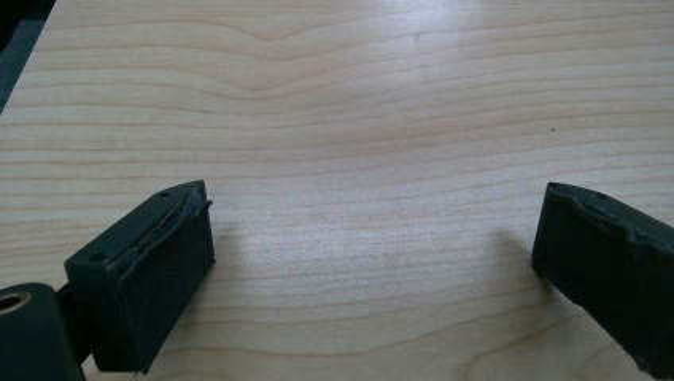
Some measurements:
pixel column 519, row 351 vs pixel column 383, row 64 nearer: pixel column 519, row 351
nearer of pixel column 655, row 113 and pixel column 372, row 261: pixel column 372, row 261
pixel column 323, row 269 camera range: 101 millimetres
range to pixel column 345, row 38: 139 millimetres
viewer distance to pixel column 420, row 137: 119 millimetres
